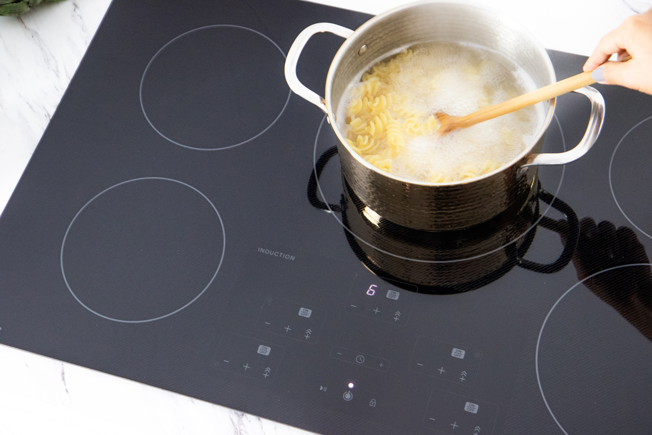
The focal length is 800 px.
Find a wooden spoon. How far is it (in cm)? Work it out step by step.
Location: (517, 102)
Edge pixels: (439, 129), (630, 57)
Size in pixels = √((630 - 439)² + (129 - 57)²) = 204 px
Actual size ≈ 20.9 cm
Depth = focal length × actual size / size in pixels = 800 × 20.9 / 204 = 82.0 cm
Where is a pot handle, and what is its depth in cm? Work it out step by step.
Location: (298, 53)
Edge pixels: (297, 95), (321, 23)
Size in pixels = √((321 - 297)² + (95 - 23)²) = 76 px
Actual size ≈ 8.0 cm
Depth = focal length × actual size / size in pixels = 800 × 8.0 / 76 = 84.2 cm
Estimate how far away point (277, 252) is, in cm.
90.1
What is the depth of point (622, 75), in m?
0.78
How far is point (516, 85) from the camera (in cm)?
91.3
